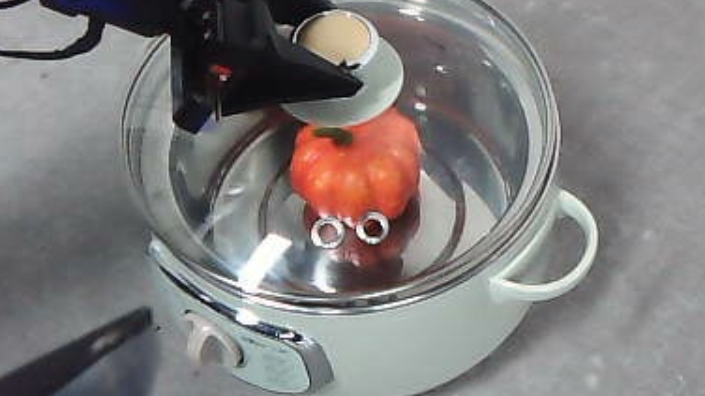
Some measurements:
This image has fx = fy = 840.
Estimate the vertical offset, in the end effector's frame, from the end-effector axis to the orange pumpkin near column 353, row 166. 4.1 inches down
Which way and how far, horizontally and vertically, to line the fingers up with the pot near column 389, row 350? 1.4 inches to the left; 6.9 inches down
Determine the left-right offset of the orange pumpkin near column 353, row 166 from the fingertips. 2.4 inches to the left
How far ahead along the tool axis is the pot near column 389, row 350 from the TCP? 10.3 inches
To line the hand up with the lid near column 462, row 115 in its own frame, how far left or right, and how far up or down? 0.2 inches to the right; 3.8 inches down
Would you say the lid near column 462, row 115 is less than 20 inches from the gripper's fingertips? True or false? true
